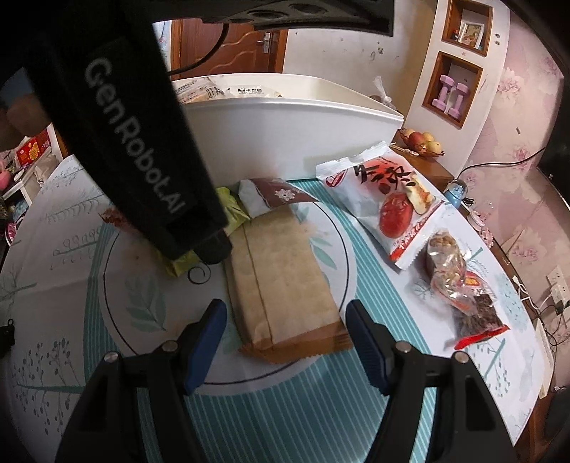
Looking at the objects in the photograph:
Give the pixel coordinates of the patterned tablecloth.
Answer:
[71,320]

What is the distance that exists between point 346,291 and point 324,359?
51mm

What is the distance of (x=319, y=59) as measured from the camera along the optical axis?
1.413 m

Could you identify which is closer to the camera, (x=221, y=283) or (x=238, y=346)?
(x=238, y=346)

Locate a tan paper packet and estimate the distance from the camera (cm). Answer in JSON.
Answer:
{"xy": [285, 277], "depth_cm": 12.8}

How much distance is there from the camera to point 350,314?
0.349 ft

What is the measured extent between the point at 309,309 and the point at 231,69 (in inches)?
82.91

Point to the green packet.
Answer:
[232,210]

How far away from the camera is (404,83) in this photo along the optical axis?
174.7 centimetres

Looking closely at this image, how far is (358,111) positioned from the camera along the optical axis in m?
0.163

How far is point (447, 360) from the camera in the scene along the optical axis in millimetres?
61

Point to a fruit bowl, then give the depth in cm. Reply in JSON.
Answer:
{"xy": [420, 142], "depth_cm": 77.9}

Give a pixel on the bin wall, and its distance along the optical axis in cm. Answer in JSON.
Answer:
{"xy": [285, 121], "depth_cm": 15.6}

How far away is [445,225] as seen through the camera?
0.212 meters

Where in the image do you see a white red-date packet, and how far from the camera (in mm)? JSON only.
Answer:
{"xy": [384, 199], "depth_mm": 168}

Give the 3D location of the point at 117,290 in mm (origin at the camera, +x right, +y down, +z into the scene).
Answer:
(-121, 32, 120)

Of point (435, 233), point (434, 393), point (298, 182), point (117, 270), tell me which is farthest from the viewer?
point (298, 182)

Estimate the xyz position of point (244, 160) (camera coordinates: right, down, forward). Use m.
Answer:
(-0.036, -0.074, 0.176)

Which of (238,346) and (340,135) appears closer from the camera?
(238,346)

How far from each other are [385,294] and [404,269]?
0.090 ft

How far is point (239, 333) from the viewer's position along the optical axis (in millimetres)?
117

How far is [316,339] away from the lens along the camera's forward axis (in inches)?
4.31
